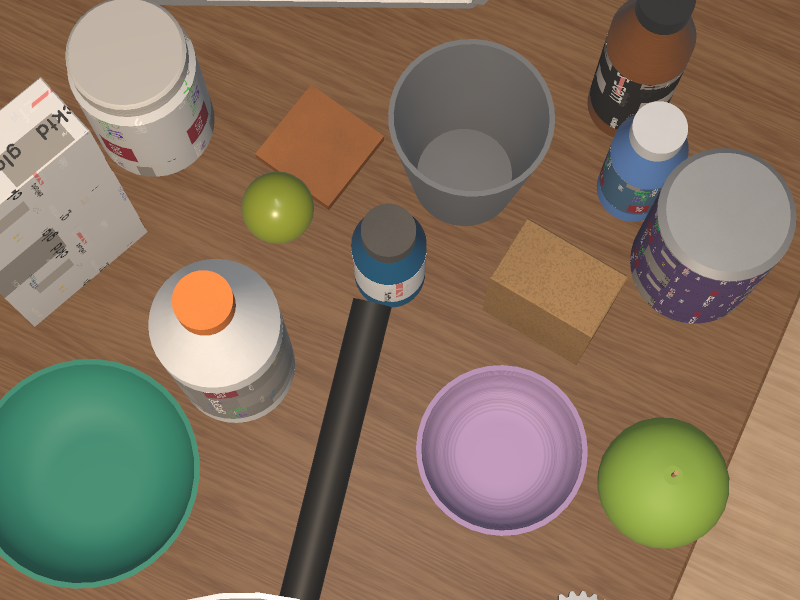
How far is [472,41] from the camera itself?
853mm

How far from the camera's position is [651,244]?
852 mm

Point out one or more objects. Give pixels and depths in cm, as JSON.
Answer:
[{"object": "tile", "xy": [320, 146], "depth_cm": 93.8}, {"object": "ball", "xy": [277, 207], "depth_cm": 89.3}]

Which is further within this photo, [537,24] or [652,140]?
[537,24]

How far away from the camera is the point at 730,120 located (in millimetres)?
950

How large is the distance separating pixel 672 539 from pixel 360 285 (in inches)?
9.01

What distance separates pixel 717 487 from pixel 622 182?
0.586 ft

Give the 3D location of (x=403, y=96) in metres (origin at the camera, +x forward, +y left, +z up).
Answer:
(0.859, -0.002, 0.113)

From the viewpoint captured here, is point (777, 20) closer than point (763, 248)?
No

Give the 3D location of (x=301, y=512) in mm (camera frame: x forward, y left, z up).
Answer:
(847, 54, -116)

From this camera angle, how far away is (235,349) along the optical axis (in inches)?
30.78

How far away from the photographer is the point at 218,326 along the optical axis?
754mm

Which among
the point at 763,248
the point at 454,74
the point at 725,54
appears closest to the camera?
the point at 763,248

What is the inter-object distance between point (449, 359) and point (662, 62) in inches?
8.40

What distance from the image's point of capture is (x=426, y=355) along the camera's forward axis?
91.6cm

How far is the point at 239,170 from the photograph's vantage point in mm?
943

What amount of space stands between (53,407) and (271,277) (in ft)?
0.49

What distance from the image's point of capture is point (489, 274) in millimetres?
927
